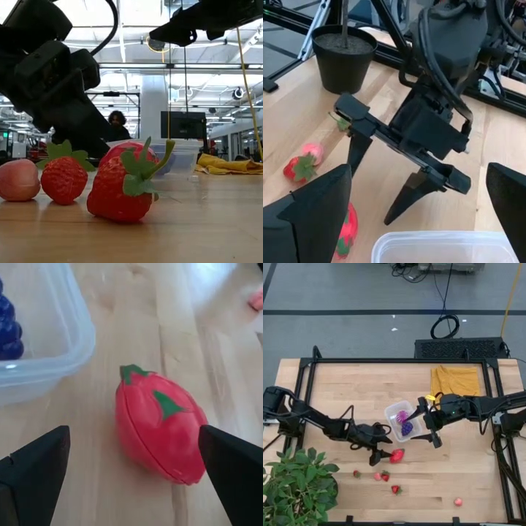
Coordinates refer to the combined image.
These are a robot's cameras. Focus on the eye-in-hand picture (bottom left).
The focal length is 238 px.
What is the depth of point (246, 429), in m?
0.202
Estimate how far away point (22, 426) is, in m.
0.137
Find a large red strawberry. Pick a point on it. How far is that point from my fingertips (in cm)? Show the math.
Where the fingertips would meet: at (136, 438), depth: about 11.0 cm
Large red strawberry: at (161, 434), depth: about 11.9 cm
Ahead = object depth - fingertip depth = 11.9 - 11.0 = 0.9 cm
Right of the fingertips: about 1.3 cm
Down from the fingertips: about 0.0 cm
Distance = sqrt(ahead^2 + right^2 + down^2) = sqrt(0.9^2 + 1.3^2 + 0.0^2) = 1.6 cm
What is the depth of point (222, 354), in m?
0.248
